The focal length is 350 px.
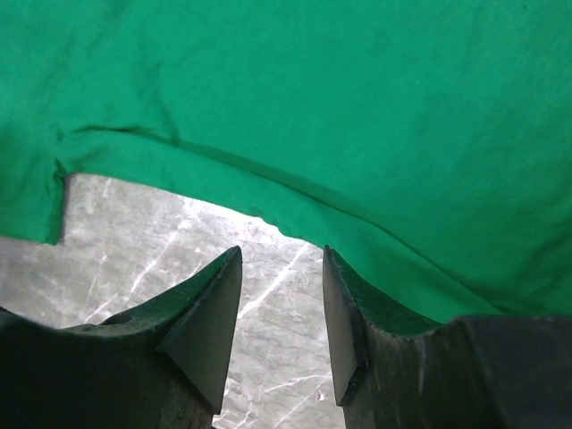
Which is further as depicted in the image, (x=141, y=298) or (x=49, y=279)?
(x=49, y=279)

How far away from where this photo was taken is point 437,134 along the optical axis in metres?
0.20

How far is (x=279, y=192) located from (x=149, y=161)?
0.329ft

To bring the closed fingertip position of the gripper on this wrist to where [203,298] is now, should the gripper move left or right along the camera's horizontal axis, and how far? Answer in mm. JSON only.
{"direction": "left", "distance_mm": 18}

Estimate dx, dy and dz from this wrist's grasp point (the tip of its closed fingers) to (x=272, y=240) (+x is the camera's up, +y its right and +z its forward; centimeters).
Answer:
(-0.1, -1.0, 9.8)

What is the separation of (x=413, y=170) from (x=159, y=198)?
0.18 meters

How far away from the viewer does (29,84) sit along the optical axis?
281 millimetres

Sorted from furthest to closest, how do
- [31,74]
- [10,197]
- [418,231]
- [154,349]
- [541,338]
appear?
[10,197] → [31,74] → [418,231] → [154,349] → [541,338]

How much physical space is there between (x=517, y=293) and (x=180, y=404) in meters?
0.20

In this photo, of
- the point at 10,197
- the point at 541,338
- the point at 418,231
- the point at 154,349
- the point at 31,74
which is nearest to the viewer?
the point at 541,338

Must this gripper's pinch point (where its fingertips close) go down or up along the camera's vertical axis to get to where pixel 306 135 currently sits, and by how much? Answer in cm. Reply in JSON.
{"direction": "up", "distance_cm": 6.8}

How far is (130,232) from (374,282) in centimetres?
19.3

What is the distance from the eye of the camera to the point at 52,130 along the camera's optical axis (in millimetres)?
277

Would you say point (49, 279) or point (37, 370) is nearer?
point (37, 370)

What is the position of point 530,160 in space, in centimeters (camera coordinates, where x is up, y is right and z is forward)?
(2.9, 13.2, 19.3)

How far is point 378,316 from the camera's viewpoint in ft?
0.25

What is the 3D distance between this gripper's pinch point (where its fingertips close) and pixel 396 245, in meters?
0.10

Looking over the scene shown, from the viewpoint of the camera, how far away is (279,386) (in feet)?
0.87

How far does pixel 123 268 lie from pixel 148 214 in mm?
55

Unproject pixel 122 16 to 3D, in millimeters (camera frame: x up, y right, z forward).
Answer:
(141, -123, 250)

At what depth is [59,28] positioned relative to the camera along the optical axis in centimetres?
26.6

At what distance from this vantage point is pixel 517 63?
0.19 m

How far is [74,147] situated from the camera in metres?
0.27

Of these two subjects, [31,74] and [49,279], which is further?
[49,279]

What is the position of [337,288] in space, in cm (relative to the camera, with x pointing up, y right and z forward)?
(-2.1, 1.3, 10.0)

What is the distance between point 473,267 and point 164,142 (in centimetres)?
22.1

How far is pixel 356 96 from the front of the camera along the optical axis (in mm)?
215
